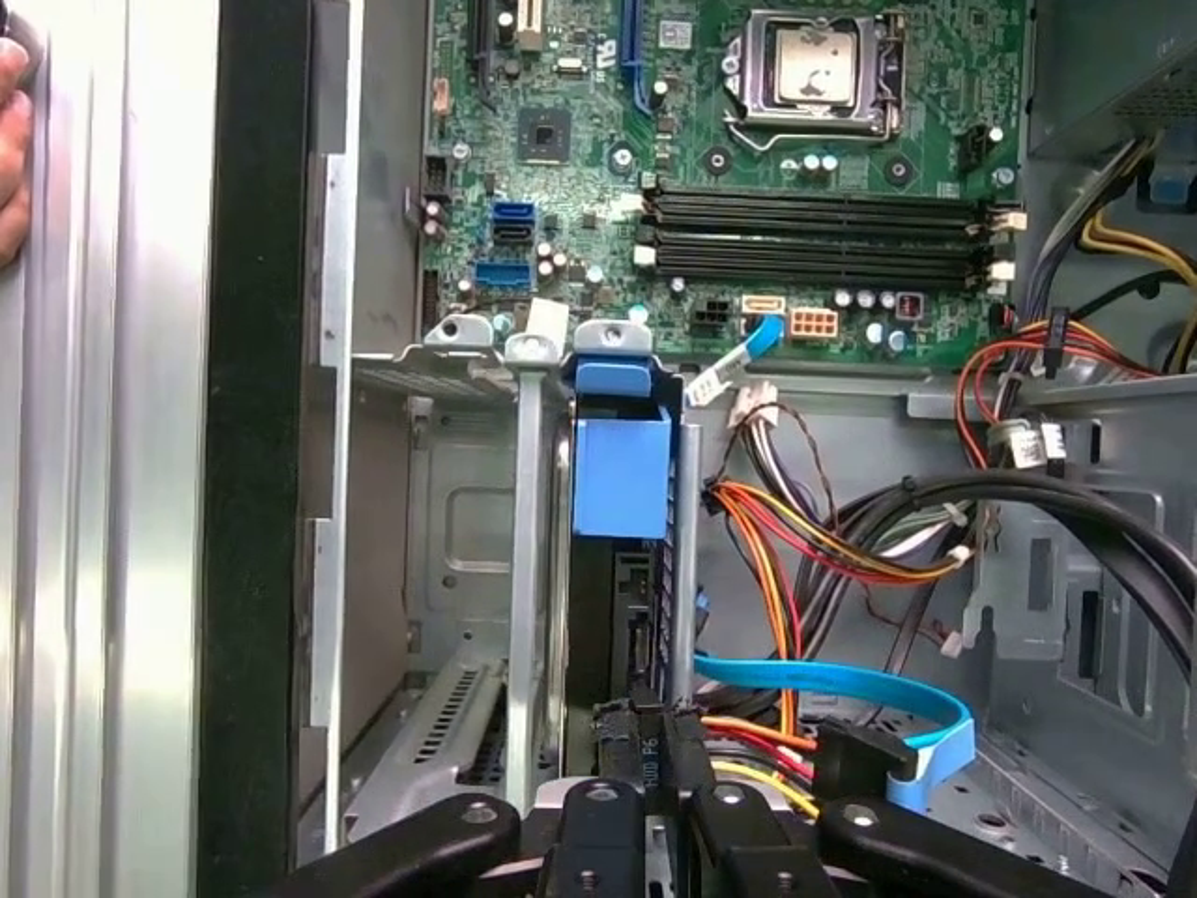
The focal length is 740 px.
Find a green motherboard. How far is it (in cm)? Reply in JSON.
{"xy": [700, 167], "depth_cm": 30.8}
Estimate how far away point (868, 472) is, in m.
0.322
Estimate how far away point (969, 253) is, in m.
0.304
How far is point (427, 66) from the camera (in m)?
0.309
